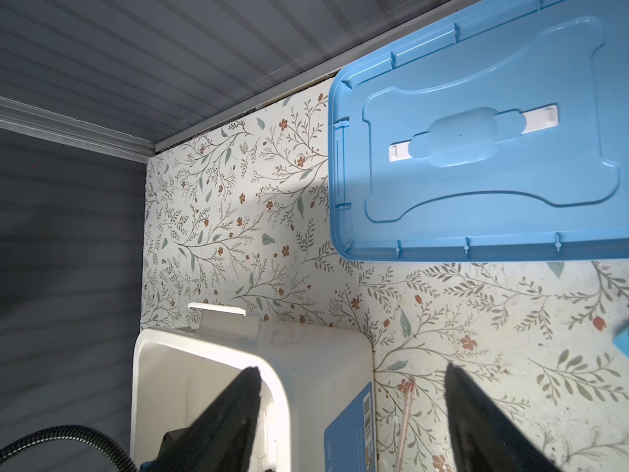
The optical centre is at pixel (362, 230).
Question: Using the camera's axis convention (x right, y down, z forward), give the vector in cm that goes from the gripper's fingertips to the blue lid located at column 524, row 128.
Answer: (16.6, -14.1, 15.9)

